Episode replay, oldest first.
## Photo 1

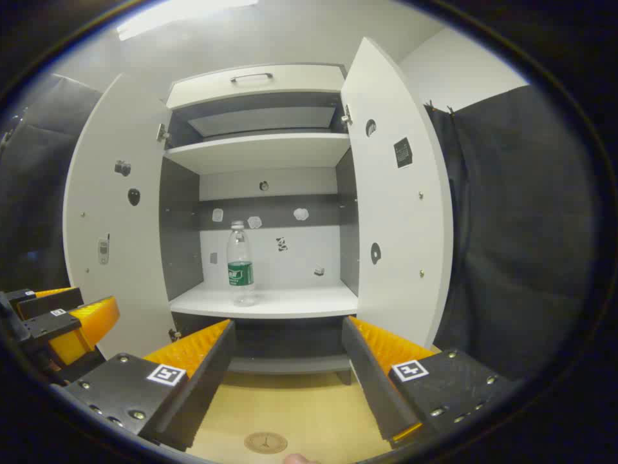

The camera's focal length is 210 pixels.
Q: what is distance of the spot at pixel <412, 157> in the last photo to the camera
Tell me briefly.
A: 21.9 centimeters or so.
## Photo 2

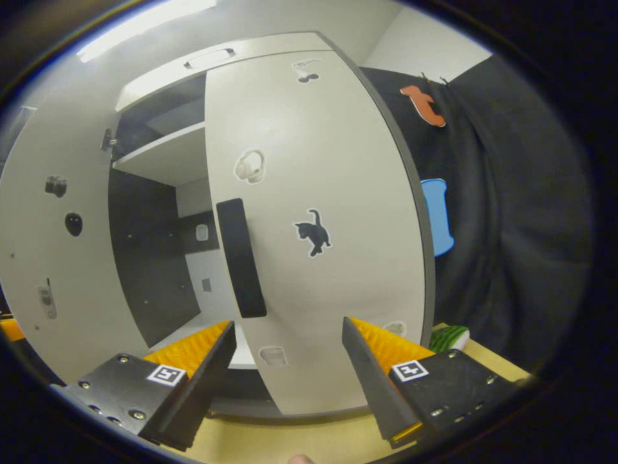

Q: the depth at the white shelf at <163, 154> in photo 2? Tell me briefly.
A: Around 30.2 centimeters.
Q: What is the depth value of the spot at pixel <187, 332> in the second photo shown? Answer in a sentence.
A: It's 35.7 centimeters away.
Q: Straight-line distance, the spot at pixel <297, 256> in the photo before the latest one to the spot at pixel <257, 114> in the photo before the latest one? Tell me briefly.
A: approx 53.7 centimeters
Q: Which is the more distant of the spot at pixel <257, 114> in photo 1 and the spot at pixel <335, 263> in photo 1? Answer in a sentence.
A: The spot at pixel <335, 263> in photo 1 is the farther one.
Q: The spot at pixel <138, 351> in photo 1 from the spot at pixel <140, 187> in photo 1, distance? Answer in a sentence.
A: They're about 37.6 centimeters apart.
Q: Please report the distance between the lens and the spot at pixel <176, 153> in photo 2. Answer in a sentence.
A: The camera is 31.8 centimeters from the spot at pixel <176, 153> in photo 2.
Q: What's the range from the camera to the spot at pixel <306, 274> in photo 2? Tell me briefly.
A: 23.8 centimeters from the camera.
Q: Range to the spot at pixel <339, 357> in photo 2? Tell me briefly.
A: Looks like 24.2 centimeters.
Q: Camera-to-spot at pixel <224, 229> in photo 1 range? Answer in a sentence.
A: It's about 64.8 centimeters away.
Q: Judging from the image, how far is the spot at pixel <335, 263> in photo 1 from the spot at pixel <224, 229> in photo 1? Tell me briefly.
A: Around 39.9 centimeters, point to point.
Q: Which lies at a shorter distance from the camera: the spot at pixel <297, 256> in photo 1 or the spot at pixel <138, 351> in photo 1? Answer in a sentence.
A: The spot at pixel <138, 351> in photo 1 sits closer.
